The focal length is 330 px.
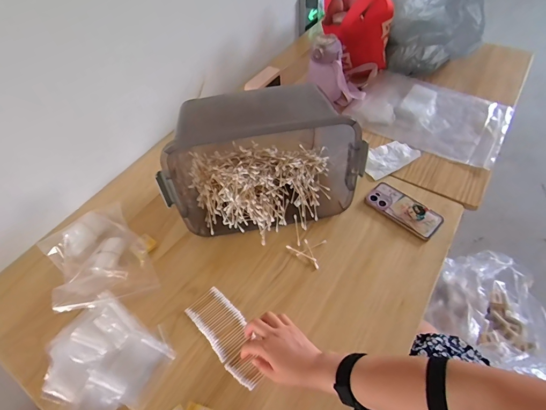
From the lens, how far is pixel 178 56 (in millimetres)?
920

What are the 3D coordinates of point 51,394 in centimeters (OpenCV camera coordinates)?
(-37.1, 31.6, 54.6)

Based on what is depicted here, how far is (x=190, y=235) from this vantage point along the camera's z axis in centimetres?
71.5

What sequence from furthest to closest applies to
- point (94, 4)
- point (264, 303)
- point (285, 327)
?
point (94, 4), point (264, 303), point (285, 327)

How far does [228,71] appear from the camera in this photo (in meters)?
1.068

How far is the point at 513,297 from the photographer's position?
1.151m

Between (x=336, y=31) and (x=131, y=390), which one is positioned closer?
(x=131, y=390)

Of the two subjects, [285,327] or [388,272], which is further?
[388,272]

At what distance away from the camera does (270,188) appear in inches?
29.44

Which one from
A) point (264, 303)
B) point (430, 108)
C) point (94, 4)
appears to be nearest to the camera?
point (264, 303)

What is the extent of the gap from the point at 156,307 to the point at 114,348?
9.6cm

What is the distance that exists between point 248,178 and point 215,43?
1.729 feet

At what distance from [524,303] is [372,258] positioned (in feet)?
2.555

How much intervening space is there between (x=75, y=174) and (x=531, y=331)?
135.9 centimetres

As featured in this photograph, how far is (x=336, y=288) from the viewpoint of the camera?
2.145ft

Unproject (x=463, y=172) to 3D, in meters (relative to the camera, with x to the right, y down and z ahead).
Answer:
(0.473, -0.081, 0.812)

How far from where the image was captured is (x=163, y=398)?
21.35 inches

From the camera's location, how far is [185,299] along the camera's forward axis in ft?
2.102

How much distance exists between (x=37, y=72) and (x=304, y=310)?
0.733m

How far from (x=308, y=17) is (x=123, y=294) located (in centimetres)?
125.9

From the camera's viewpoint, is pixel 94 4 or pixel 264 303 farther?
pixel 94 4

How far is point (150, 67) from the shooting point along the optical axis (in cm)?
85.6

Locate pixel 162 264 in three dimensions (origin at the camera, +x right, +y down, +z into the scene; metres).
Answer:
(-0.229, 0.123, 0.677)
